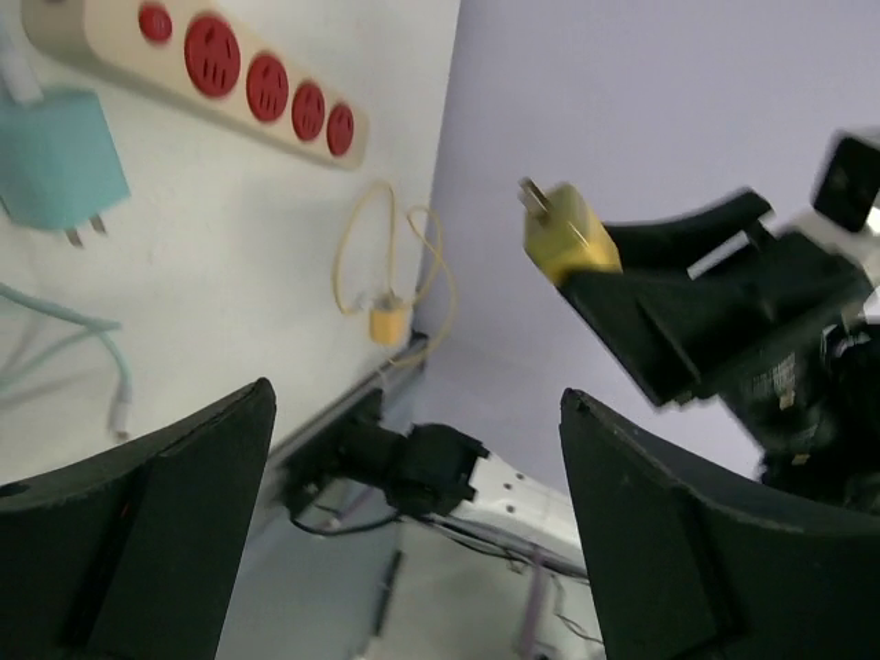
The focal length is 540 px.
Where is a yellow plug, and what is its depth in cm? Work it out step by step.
Position in the image: (567, 239)
Opposite edges: (526, 236), (598, 218)
Apparent size = √((598 - 526)² + (236 - 218)²) = 74 px
Real size ≈ 3.4 cm
Depth = focal length · real size / apparent size = 540 · 3.4 / 74 = 24.8 cm
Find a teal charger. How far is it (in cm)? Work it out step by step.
Position in the image: (62, 178)
Opposite edges: (64, 90), (64, 231)
Apparent size = 231 - 90 = 141 px
Real size ≈ 5.3 cm
Depth = focal length · real size / apparent size = 540 · 5.3 / 141 = 20.3 cm
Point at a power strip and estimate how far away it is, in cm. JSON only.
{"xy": [179, 51], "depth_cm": 23.3}
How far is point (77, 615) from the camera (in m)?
0.07
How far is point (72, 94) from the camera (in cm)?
20.3
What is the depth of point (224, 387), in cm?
37.2
